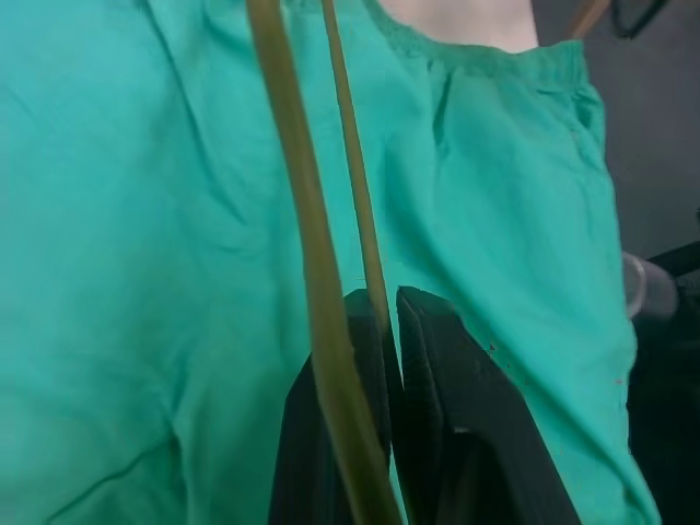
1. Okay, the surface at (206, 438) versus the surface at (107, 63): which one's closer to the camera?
the surface at (206, 438)
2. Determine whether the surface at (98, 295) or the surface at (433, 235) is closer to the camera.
the surface at (98, 295)
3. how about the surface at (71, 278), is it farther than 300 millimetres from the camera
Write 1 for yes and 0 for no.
0
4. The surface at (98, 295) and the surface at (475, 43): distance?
about 262 millimetres
